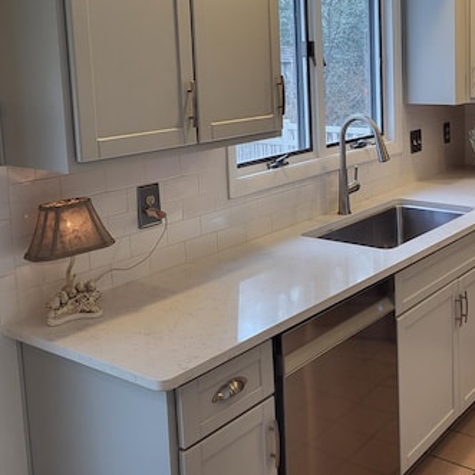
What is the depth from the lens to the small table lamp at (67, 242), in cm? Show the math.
Edge pixels: (69, 197), (69, 320)
True span across the line of sight ≈ 32.3 cm
Span in the image = 320 - 197 = 123 px
Focal length ≈ 700 px
Depth = focal length * true span / span in the image = 700 * 32.3 / 123 = 183.8 cm
